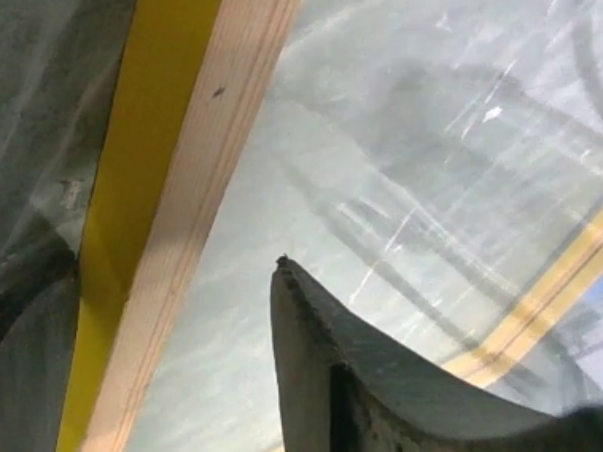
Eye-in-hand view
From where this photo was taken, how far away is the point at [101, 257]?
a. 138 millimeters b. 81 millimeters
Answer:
a. 138 millimeters
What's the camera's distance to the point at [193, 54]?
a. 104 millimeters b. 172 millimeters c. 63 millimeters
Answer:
a. 104 millimeters
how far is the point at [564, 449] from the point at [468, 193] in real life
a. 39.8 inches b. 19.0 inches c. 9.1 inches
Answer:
c. 9.1 inches
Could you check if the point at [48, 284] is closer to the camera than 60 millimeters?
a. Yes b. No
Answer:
b. No
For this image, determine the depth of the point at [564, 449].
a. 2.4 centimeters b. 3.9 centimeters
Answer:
b. 3.9 centimeters
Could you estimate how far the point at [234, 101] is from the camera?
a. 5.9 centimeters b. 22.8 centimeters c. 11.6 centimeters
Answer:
c. 11.6 centimeters
